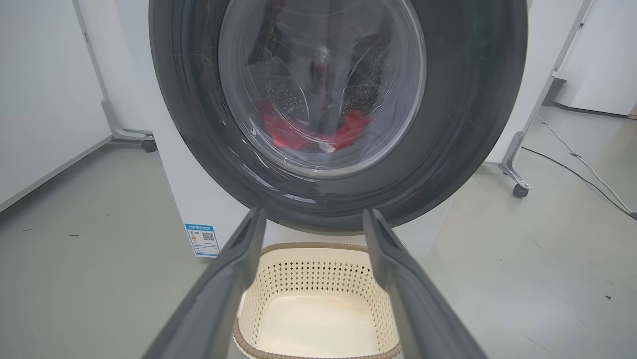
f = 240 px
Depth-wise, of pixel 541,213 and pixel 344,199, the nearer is pixel 344,199.
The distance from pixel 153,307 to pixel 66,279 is 0.258 meters.
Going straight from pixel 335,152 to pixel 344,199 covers 0.094 meters.
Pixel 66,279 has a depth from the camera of 0.571 meters.
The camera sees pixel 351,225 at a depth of 0.408 meters.
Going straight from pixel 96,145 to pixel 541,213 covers 1.885 meters.
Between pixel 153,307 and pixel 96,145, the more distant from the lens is pixel 96,145.
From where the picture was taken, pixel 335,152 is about 0.477 meters away.
